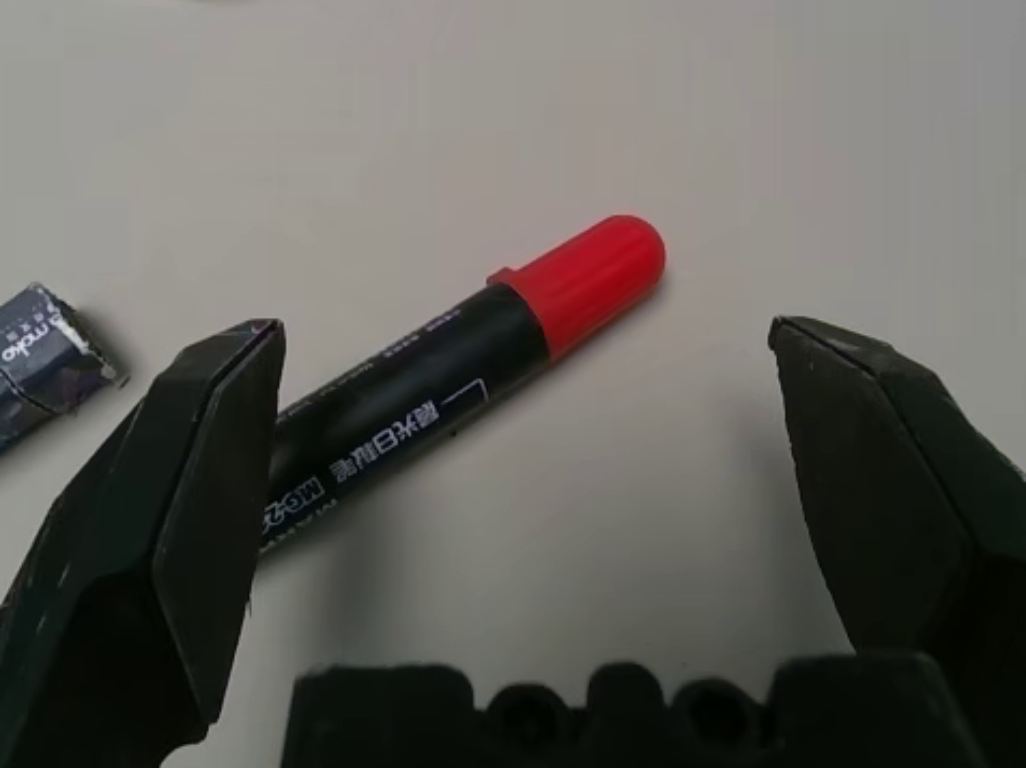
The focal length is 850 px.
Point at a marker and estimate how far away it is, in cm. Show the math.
Location: (452, 379)
Edges: (418, 327), (476, 418)
Span in the image = √((476 − 418)² + (418 − 327)²) = 108 px
Real span ≈ 2.0 cm
Distance from the camera = focal length × real span / span in the image = 850 × 2.0 / 108 = 15.7 cm
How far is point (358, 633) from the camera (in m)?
0.148
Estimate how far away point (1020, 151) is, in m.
0.194
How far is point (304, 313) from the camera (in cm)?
16.4
